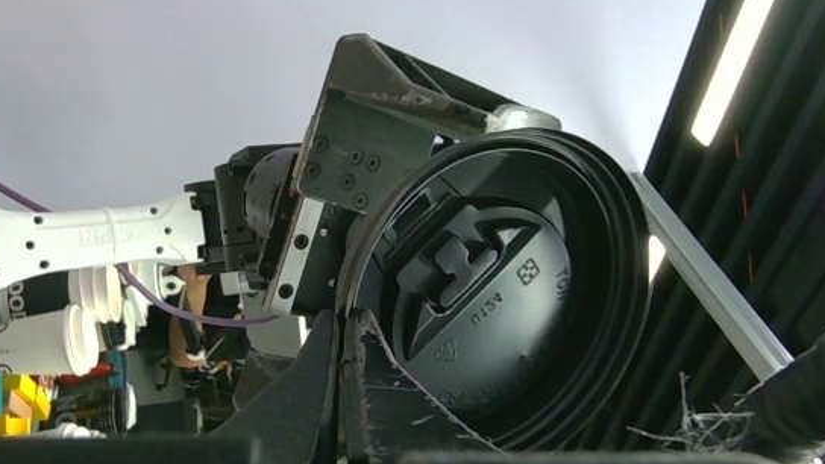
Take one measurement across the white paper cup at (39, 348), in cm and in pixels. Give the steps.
Physical span ≈ 7.1 cm
Opposite edges: (39, 316), (39, 373)
Span in the image = 373 − 316 = 57 px
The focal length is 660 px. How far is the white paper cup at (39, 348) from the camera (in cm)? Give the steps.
Depth = focal length × physical span ÷ span in the image = 660 × 7.1 ÷ 57 = 82.2 cm
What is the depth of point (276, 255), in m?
0.259
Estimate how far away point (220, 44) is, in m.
0.757
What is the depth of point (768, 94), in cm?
231.5
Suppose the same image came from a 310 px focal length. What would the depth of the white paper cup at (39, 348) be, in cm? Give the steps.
Depth = focal length × physical span ÷ span in the image = 310 × 7.1 ÷ 57 = 38.6 cm
